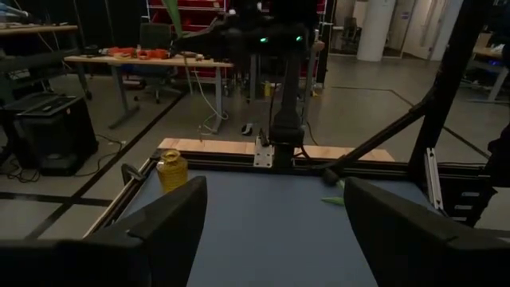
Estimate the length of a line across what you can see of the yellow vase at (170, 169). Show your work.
True size ≈ 6.9 cm
Edges: (157, 174), (187, 164)
Size in pixels = sqrt((187 - 157)^2 + (174 - 164)^2) = 32 px
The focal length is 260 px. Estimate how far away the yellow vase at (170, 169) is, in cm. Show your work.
Distance from the camera = focal length * true size / size in pixels = 260 * 6.9 / 32 = 56.1 cm
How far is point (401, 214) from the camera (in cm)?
7.2
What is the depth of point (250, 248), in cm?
49.4
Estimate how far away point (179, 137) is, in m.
2.789
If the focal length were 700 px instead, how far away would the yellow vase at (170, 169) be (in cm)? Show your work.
Distance from the camera = focal length * true size / size in pixels = 700 * 6.9 / 32 = 150.9 cm
